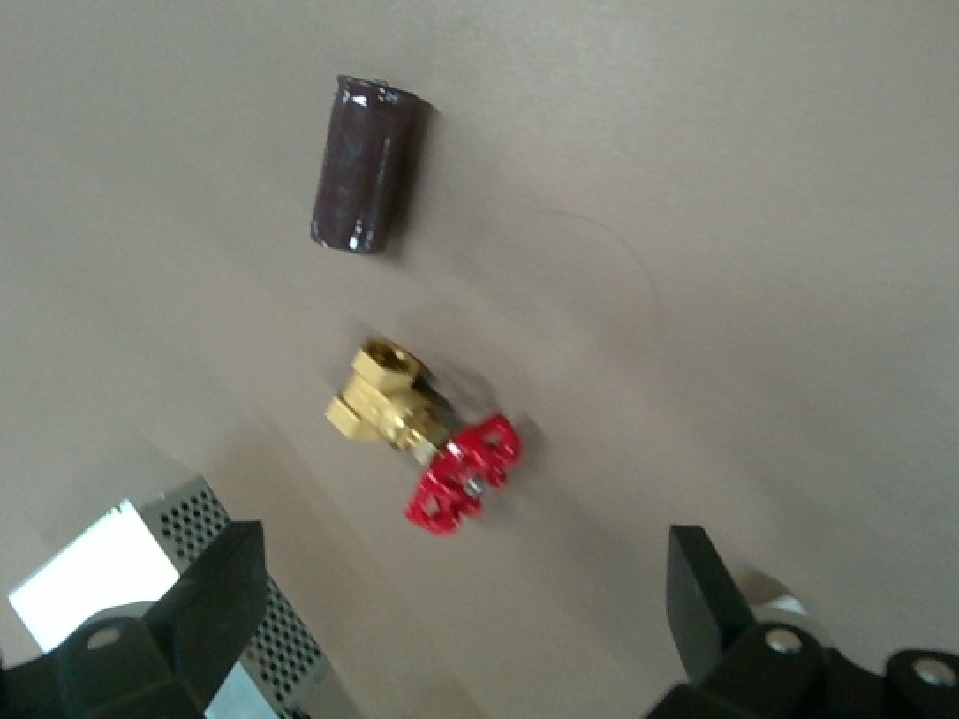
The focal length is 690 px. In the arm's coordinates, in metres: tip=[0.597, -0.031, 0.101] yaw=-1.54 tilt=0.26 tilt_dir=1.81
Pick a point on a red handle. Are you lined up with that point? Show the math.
Red handle: pixel (453, 481)
Spot straight below the gripper: (553, 421)
Error right in the image ~ -0.026 m
Error up in the image ~ -0.008 m
Image right, in the arm's axes = (cos(yaw), sin(yaw)) = (cos(-1.54), sin(-1.54)) = (0.031, -1.000)
Image up, in the arm's axes = (-sin(yaw), cos(yaw)) = (1.000, 0.031)
Move = error right * image right + error up * image up = -0.026 * (0.031, -1.000) + (-0.008) * (1.000, 0.031) = (-0.009, 0.026) m
Target = tip + move = (0.597, -0.031) + (-0.009, 0.026) = (0.588, -0.005) m
Distance to move = sqrt((-0.009)**2 + 0.026**2) = 0.028 m
Lined up (within 0.02 m)? 0.028 >= 0.02, so no
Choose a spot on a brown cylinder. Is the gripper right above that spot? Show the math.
Brown cylinder: pixel (362, 163)
Spot straight below the gripper: (553, 421)
Error right in the image ~ -0.064 m
Error up in the image ~ 0.101 m
Image right, in the arm's axes = (cos(yaw), sin(yaw)) = (cos(-1.54), sin(-1.54)) = (0.031, -1.000)
Image up, in the arm's axes = (-sin(yaw), cos(yaw)) = (1.000, 0.031)
Move = error right * image right + error up * image up = -0.064 * (0.031, -1.000) + 0.101 * (1.000, 0.031) = (0.099, 0.067) m
Target = tip + move = (0.597, -0.031) + (0.099, 0.067) = (0.696, 0.036) m
Distance to move = sqrt(0.099**2 + 0.067**2) = 0.120 m
Lined up (within 0.02 m)? 0.120 >= 0.02, so no
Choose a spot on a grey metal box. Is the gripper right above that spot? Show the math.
Grey metal box: pixel (283, 645)
Spot straight below the gripper: (553, 421)
Error right in the image ~ -0.122 m
Error up in the image ~ -0.109 m
Image right, in the arm's axes = (cos(yaw), sin(yaw)) = (cos(-1.54), sin(-1.54)) = (0.031, -1.000)
Image up, in the arm's axes = (-sin(yaw), cos(yaw)) = (1.000, 0.031)
Move = error right * image right + error up * image up = -0.122 * (0.031, -1.000) + (-0.109) * (1.000, 0.031) = (-0.113, 0.119) m
Target = tip + move = (0.597, -0.031) + (-0.113, 0.119) = (0.484, 0.088) m
Distance to move = sqrt((-0.113)**2 + 0.119**2) = 0.164 m
Lined up (within 0.02 m)? 0.164 >= 0.02, so no
